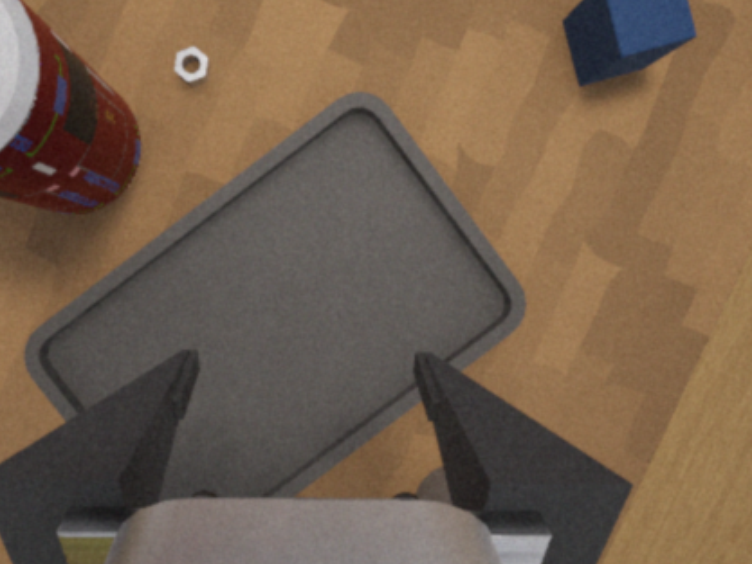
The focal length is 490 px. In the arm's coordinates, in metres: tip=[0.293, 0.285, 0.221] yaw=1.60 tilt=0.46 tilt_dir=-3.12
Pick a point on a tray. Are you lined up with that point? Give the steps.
Tray: pixel (291, 307)
Spot straight below the gripper: (306, 321)
Error right in the picture: about -0.008 m
Error up in the picture: about 0.008 m
Picture right, in the arm's axes = (cos(yaw), sin(yaw)) = (cos(1.60), sin(1.60)) = (-0.029, 1.000)
Picture up, in the arm's axes = (-sin(yaw), cos(yaw)) = (-1.000, -0.029)
Move = error right * picture right + error up * picture up = -0.008 * (-0.029, 1.000) + 0.008 * (-1.000, -0.029) = (-0.008, -0.008) m
Goal = tip + move = (0.293, 0.285) + (-0.008, -0.008) = (0.285, 0.277) m
Length of the move = sqrt((-0.008)^2 + (-0.008)^2) = 0.011 m
Lined up (within 0.02 m)? 0.011 < 0.02, so yes
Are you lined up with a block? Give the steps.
Block: pixel (628, 22)
Spot straight below the gripper: (306, 321)
Error right in the picture: about 0.150 m
Error up in the picture: about 0.147 m
Picture right, in the arm's axes = (cos(yaw), sin(yaw)) = (cos(1.60), sin(1.60)) = (-0.029, 1.000)
Picture up, in the arm's axes = (-sin(yaw), cos(yaw)) = (-1.000, -0.029)
Move = error right * picture right + error up * picture up = 0.150 * (-0.029, 1.000) + 0.147 * (-1.000, -0.029) = (-0.151, 0.146) m
Goal = tip + move = (0.293, 0.285) + (-0.151, 0.146) = (0.142, 0.431) m
Length of the move = sqrt((-0.151)^2 + 0.146^2) = 0.210 m
Lined up (within 0.02 m)? 0.210 >= 0.02, so no
